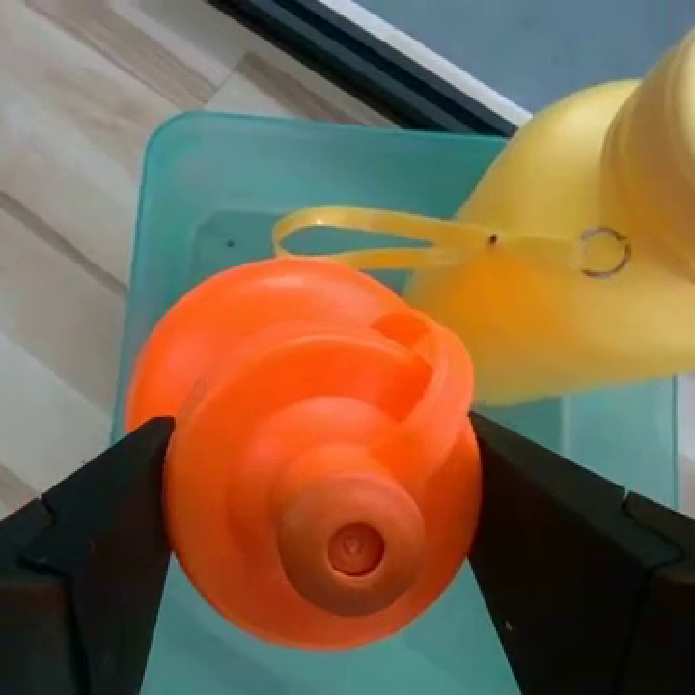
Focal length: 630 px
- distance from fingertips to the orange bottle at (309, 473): 1.1 in.
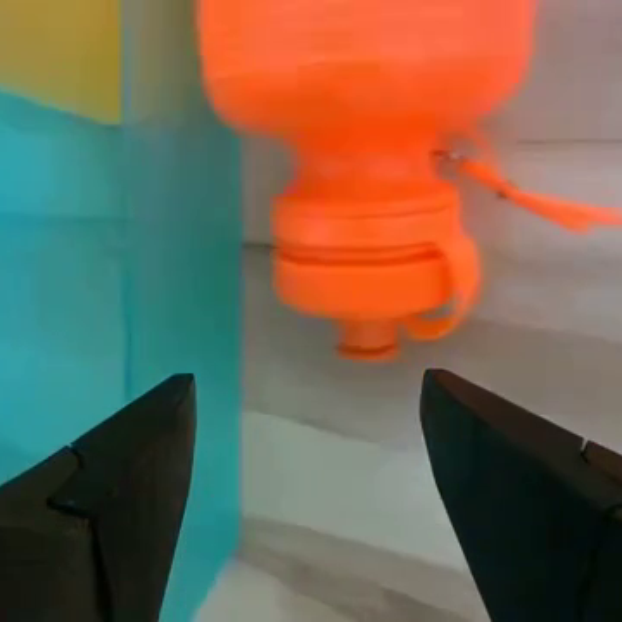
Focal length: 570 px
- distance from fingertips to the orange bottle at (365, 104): 2.4 in.
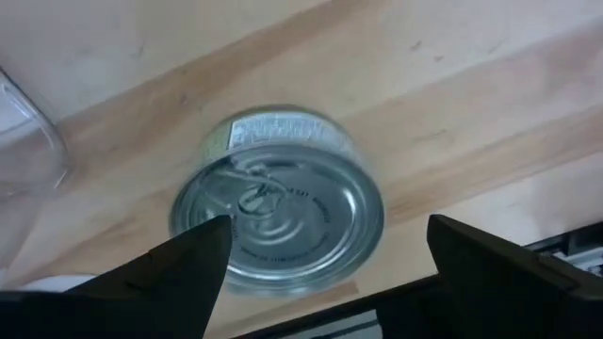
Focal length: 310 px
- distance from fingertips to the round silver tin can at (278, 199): 1.0 in.
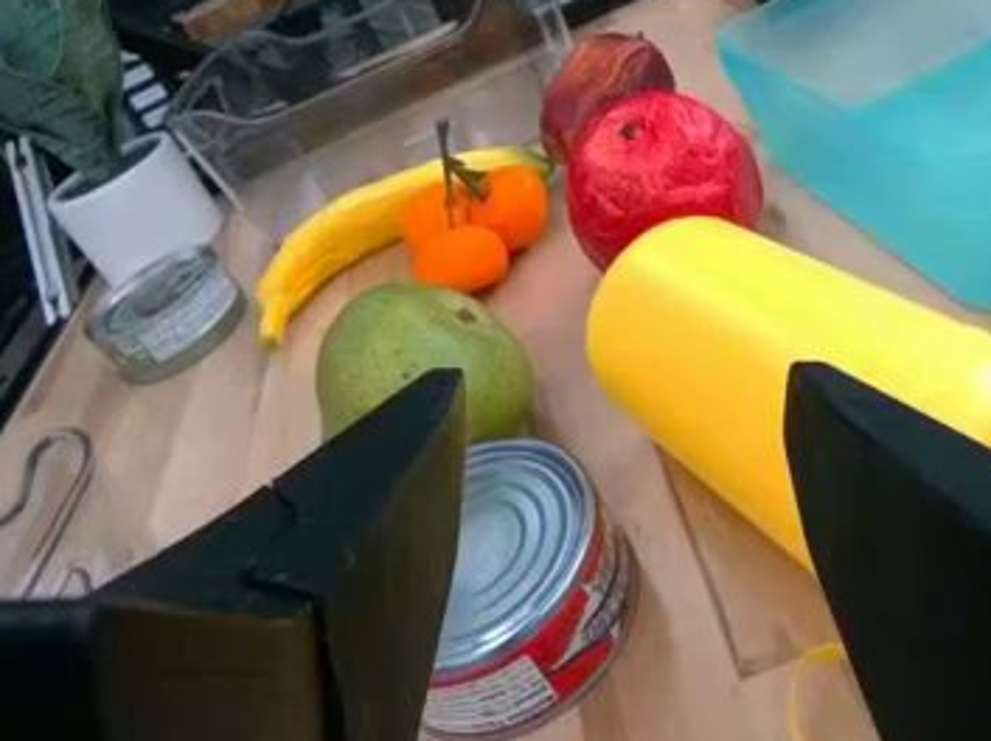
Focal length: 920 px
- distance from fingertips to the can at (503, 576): 6.4 in.
